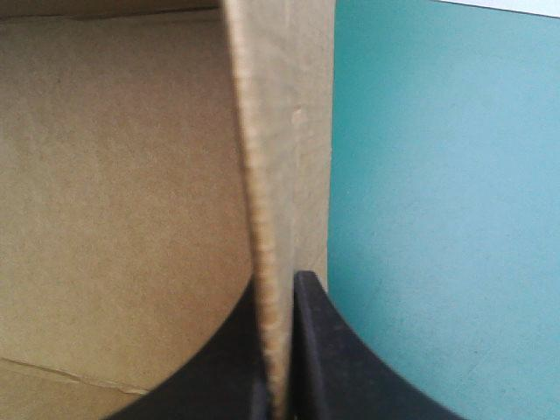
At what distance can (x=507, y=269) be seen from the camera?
0.33 m

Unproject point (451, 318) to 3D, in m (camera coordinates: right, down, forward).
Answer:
(0.130, 0.096, 0.327)

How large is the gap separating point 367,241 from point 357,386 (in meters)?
0.30

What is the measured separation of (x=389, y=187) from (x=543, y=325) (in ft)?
0.49

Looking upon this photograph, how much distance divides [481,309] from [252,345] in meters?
0.29

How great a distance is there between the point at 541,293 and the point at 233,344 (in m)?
0.31

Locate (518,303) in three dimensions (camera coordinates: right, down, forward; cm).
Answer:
(17.6, 8.3, 32.0)

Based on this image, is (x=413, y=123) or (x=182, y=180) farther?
(x=413, y=123)

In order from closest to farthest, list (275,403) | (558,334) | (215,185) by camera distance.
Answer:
(275,403) → (215,185) → (558,334)

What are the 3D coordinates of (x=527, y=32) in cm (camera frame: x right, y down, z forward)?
(22.9, -14.5, 40.2)

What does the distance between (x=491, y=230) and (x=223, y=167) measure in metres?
0.27

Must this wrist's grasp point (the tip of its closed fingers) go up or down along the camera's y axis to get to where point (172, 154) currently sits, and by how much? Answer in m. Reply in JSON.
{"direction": "up", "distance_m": 0.045}

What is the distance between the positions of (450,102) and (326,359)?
365mm

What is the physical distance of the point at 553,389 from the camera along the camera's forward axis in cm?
29.5

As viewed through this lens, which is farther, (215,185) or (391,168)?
(391,168)

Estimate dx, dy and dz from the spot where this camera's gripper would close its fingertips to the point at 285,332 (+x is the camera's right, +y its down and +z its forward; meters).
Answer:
(0.000, -0.001, -0.028)

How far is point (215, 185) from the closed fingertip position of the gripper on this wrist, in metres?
0.05

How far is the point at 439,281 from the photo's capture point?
1.110ft

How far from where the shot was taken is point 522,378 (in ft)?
0.99

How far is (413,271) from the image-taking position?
1.133 feet

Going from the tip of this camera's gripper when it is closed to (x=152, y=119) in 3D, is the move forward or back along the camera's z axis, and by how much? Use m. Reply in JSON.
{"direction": "forward", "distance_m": 0.035}

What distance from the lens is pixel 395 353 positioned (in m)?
0.33

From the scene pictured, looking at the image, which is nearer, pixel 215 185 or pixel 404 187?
pixel 215 185

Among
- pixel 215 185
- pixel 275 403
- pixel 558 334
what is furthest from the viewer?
pixel 558 334

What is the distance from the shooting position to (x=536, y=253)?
33.0 centimetres

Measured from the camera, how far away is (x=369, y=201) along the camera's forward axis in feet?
1.23

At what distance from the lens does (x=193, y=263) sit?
16.6 cm
